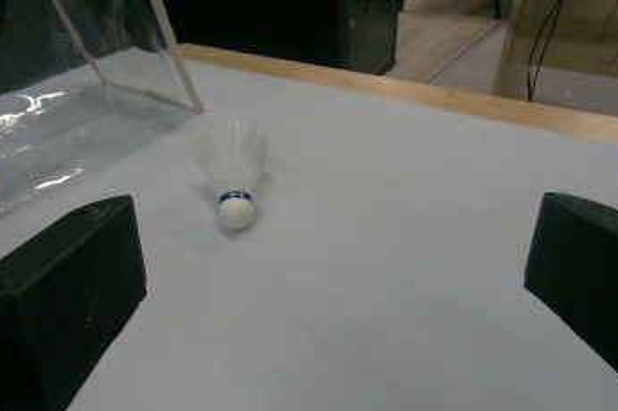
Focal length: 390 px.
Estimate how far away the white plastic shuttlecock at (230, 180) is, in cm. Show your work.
True size ≈ 8.3 cm
Opposite edges: (230, 122), (230, 227)
Size in pixels = 227 − 122 = 105 px
Distance = focal length × true size / size in pixels = 390 × 8.3 / 105 = 30.8 cm
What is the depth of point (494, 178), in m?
0.317
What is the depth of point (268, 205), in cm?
31.6
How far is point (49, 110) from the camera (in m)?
0.503
